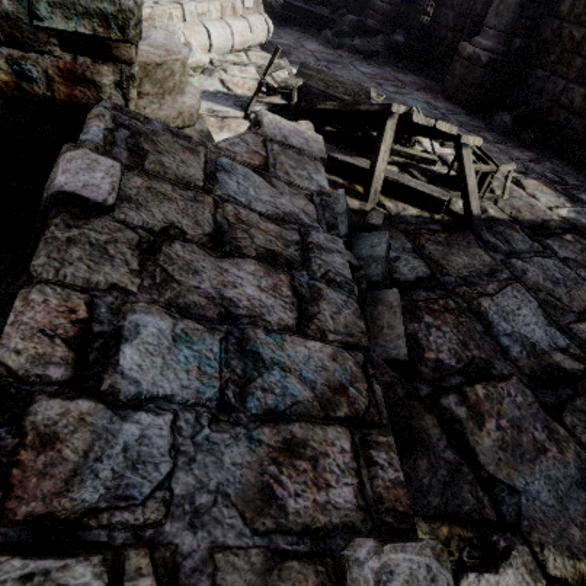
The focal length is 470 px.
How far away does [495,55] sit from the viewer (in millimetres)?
9222

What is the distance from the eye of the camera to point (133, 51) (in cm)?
221

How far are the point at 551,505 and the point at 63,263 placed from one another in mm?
3063

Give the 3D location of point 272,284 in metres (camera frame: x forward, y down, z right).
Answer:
(1.90, -0.05, -0.08)

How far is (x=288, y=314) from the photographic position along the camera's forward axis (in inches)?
72.7

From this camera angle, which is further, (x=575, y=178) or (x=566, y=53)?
(x=566, y=53)

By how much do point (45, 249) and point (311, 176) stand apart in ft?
4.97

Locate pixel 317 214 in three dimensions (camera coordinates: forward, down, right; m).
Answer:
(2.39, -0.42, 0.13)

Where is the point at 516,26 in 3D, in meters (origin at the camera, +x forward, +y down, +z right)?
(9.00, -5.63, 4.73)

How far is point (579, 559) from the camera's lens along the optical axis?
9.00 feet

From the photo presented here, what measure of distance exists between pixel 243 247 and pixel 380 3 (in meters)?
13.6

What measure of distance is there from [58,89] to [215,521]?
6.78 feet

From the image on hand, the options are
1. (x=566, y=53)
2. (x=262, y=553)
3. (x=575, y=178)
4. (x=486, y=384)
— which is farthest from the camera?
(x=566, y=53)

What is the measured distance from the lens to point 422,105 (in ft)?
30.9

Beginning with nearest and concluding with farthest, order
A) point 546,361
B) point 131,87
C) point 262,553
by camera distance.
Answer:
point 262,553 → point 131,87 → point 546,361

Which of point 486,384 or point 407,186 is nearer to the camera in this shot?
point 486,384

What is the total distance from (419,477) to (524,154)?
741 centimetres

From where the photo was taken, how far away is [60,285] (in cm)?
144

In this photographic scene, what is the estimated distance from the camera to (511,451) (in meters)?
3.18

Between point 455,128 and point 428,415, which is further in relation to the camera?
point 455,128

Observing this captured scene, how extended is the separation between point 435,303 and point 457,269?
2.33 ft

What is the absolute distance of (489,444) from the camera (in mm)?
3190

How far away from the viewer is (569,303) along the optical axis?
4683mm
